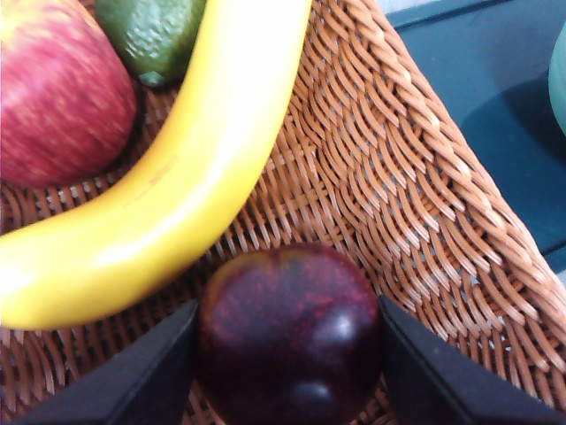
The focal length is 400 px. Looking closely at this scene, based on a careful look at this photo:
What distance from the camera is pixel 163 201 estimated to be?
0.134 meters

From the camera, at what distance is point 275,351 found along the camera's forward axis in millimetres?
94

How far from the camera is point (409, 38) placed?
0.769 ft

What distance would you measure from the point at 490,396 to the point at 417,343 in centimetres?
2.1

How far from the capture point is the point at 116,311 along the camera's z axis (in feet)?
0.446

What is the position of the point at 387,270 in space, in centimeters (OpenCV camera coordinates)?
(4.3, 2.5, 17.4)

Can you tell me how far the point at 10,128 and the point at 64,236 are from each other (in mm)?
37

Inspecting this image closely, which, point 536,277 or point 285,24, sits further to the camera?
point 285,24

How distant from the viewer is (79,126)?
13.7cm

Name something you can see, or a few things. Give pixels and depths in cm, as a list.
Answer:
- plum (289,336): 9.4 cm
- banana (160,186): 13.5 cm

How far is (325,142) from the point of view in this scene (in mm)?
189

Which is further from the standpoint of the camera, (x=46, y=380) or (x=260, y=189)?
(x=260, y=189)

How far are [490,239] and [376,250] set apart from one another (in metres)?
0.051

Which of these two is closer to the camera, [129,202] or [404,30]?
[129,202]

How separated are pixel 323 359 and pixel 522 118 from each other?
194 mm

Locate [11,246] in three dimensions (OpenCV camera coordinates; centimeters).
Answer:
(-8.2, 1.0, 11.9)

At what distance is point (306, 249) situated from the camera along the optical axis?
114 millimetres

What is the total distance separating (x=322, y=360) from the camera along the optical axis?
0.093m
